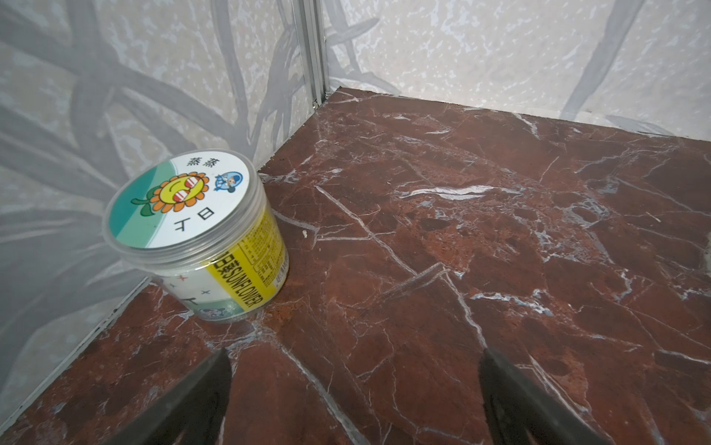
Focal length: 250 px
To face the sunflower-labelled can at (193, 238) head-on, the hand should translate 8.0cm left and 2.5cm up.
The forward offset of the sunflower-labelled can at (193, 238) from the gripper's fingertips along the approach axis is 4.6cm.
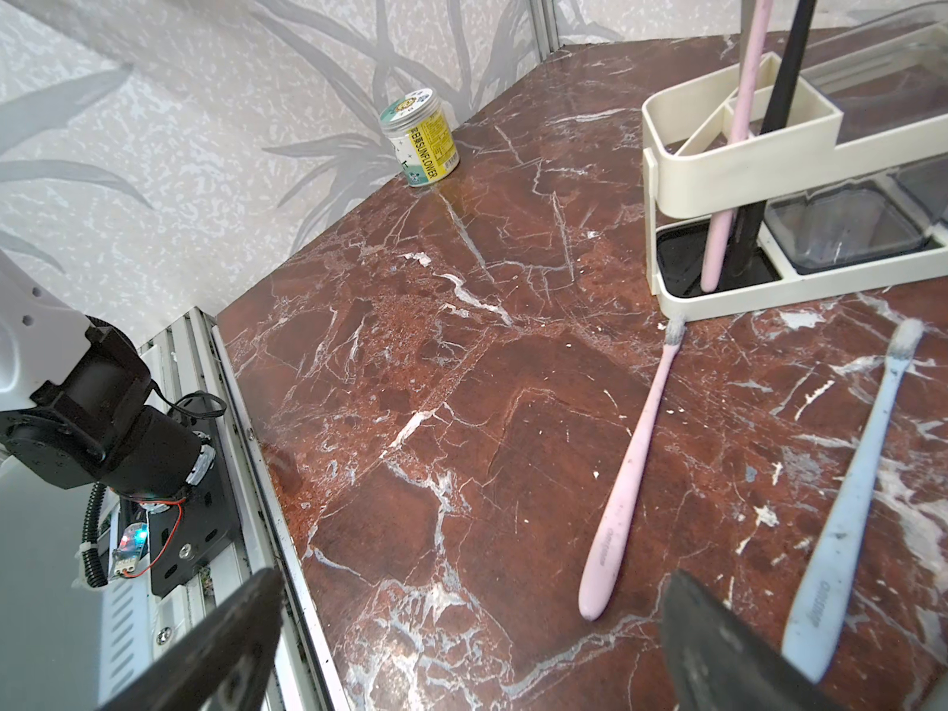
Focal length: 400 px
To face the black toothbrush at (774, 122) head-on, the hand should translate 15.8cm right and 9.7cm up.
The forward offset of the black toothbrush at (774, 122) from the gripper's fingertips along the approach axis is 17.6cm.
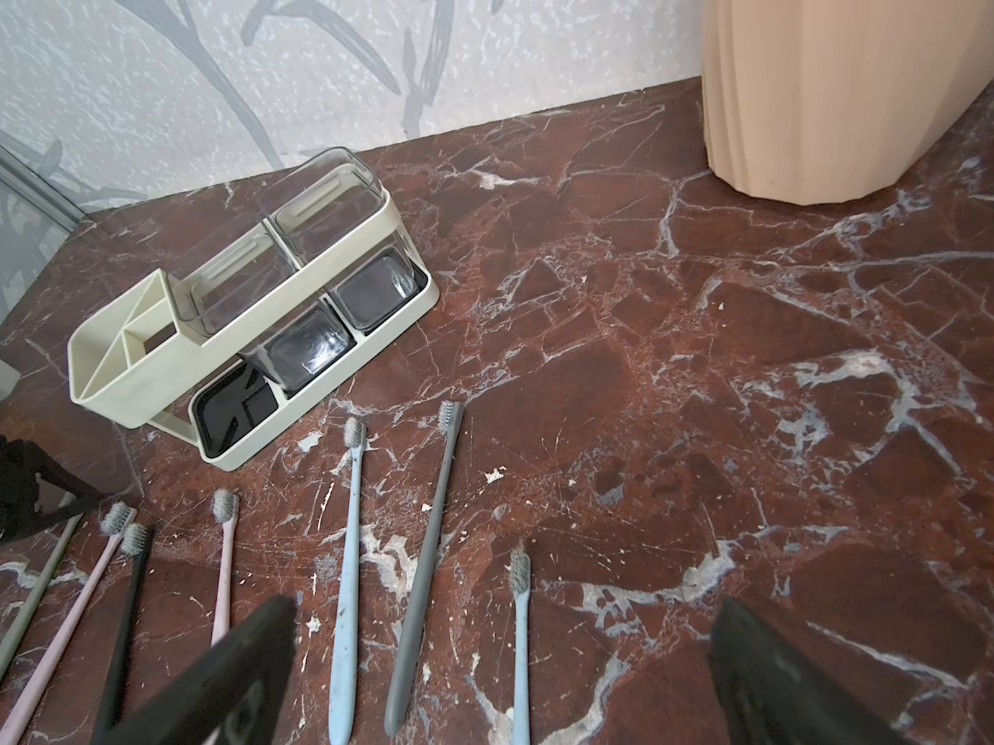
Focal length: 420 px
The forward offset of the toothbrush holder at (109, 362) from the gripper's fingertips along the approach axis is 17.5cm.
